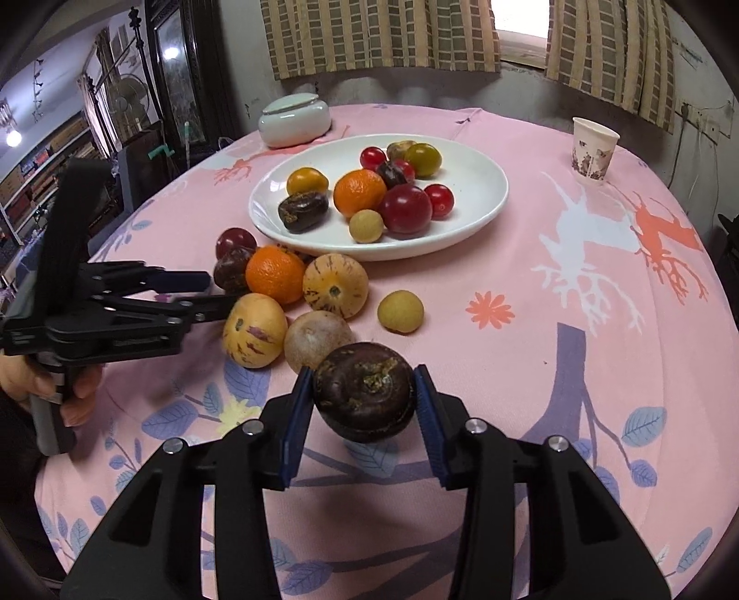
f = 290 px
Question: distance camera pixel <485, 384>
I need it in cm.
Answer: About 15 centimetres from the camera.

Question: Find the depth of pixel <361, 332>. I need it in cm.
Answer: That's 18 centimetres.

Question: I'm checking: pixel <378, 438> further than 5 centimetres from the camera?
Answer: Yes.

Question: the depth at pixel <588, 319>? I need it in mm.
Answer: Roughly 157 millimetres.

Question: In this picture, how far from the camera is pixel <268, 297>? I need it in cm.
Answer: Maybe 17 centimetres.

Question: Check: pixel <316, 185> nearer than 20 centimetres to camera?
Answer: No.

